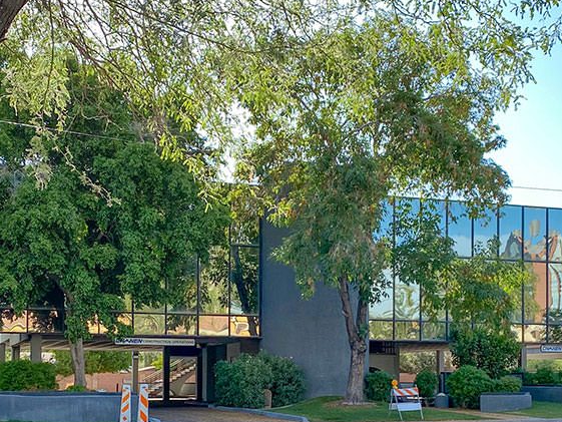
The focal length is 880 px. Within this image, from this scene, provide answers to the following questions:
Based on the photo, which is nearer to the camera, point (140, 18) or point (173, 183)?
point (140, 18)

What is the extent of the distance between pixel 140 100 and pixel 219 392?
75.0 ft

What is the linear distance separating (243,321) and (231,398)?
3.71 meters

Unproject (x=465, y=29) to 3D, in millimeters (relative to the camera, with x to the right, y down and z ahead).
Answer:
(1528, -1497, 7273)

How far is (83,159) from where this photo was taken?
26999 mm

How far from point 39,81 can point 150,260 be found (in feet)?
58.4

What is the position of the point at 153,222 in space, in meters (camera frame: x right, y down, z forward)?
(-3.73, 0.33, 25.90)

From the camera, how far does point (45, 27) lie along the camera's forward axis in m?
8.62

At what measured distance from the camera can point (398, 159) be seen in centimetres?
2353

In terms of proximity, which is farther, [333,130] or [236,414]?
[236,414]

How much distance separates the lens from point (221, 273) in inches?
1253

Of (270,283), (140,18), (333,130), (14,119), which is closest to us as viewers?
(140,18)

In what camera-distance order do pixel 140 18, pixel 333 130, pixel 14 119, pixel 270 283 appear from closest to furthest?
pixel 140 18 < pixel 333 130 < pixel 14 119 < pixel 270 283

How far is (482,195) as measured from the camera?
23009 mm

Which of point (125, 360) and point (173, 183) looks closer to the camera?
point (173, 183)

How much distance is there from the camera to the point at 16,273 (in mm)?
25249

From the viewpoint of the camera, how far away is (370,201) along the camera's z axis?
929 inches

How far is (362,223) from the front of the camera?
929 inches

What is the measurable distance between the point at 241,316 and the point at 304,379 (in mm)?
3588

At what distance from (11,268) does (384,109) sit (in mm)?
12326

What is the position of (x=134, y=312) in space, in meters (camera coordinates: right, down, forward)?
(-5.12, 3.56, 30.76)

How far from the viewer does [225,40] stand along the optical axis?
824cm

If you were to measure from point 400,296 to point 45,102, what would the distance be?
2635 cm
